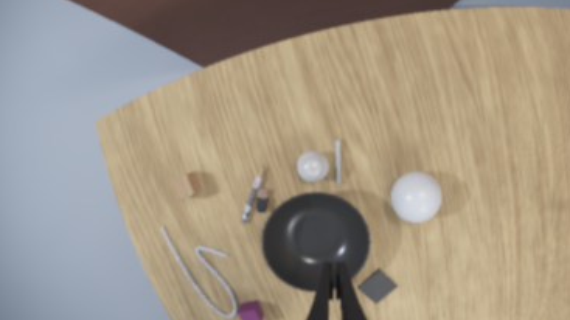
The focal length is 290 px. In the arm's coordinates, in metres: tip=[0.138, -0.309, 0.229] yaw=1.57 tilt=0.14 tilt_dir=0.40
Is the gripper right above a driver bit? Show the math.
Driver bit: pixel (337, 160)
Spot straight below the gripper: (320, 180)
Offset right in the image ≈ 0.022 m
Offset up in the image ≈ 0.027 m
Image right, in the arm's axes = (cos(yaw), sin(yaw)) = (cos(1.57), sin(1.57)) = (0.001, 1.000)
Image up, in the arm's axes = (-sin(yaw), cos(yaw)) = (-1.000, 0.001)
Move = offset right · image right + offset up · image up = 0.022 · (0.001, 1.000) + 0.027 · (-1.000, 0.001) = (-0.027, 0.022) m
Goal = tip + move = (0.138, -0.309) + (-0.027, 0.022) = (0.111, -0.287) m
Length of the move = √((-0.027)² + 0.022²) = 0.035 m
Lined up (within 0.02 m)? 0.035 ≥ 0.02, so no
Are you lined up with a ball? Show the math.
Ball: pixel (312, 166)
Spot straight below the gripper: (320, 180)
Offset right in the image ≈ -0.011 m
Offset up in the image ≈ 0.024 m
Image right, in the arm's axes = (cos(yaw), sin(yaw)) = (cos(1.57), sin(1.57)) = (0.001, 1.000)
Image up, in the arm's axes = (-sin(yaw), cos(yaw)) = (-1.000, 0.001)
Move = offset right · image right + offset up · image up = -0.011 · (0.001, 1.000) + 0.024 · (-1.000, 0.001) = (-0.024, -0.011) m
Goal = tip + move = (0.138, -0.309) + (-0.024, -0.011) = (0.114, -0.320) m
Length of the move = √((-0.024)² + (-0.011)²) = 0.026 m
Lined up (within 0.02 m)? 0.026 ≥ 0.02, so no
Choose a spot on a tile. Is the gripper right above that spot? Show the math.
Tile: pixel (378, 286)
Spot straight below the gripper: (320, 180)
Offset right in the image ≈ 0.085 m
Offset up in the image ≈ -0.166 m
Image right, in the arm's axes = (cos(yaw), sin(yaw)) = (cos(1.57), sin(1.57)) = (0.001, 1.000)
Image up, in the arm's axes = (-sin(yaw), cos(yaw)) = (-1.000, 0.001)
Move = offset right · image right + offset up · image up = 0.085 · (0.001, 1.000) + (-0.166) · (-1.000, 0.001) = (0.166, 0.085) m
Goal = tip + move = (0.138, -0.309) + (0.166, 0.085) = (0.304, -0.224) m
Length of the move = √(0.166² + 0.085²) = 0.186 m
Lined up (within 0.02 m)? 0.186 ≥ 0.02, so no
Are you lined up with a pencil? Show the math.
Pencil: pixel (252, 196)
Spot straight below the gripper: (320, 180)
Offset right in the image ≈ -0.094 m
Offset up in the image ≈ -0.019 m
Image right, in the arm's axes = (cos(yaw), sin(yaw)) = (cos(1.57), sin(1.57)) = (0.001, 1.000)
Image up, in the arm's axes = (-sin(yaw), cos(yaw)) = (-1.000, 0.001)
Move = offset right · image right + offset up · image up = -0.094 · (0.001, 1.000) + (-0.019) · (-1.000, 0.001) = (0.019, -0.094) m
Goal = tip + move = (0.138, -0.309) + (0.019, -0.094) = (0.157, -0.403) m
Length of the move = √(0.019² + (-0.094)²) = 0.096 m
Lined up (within 0.02 m)? 0.096 ≥ 0.02, so no
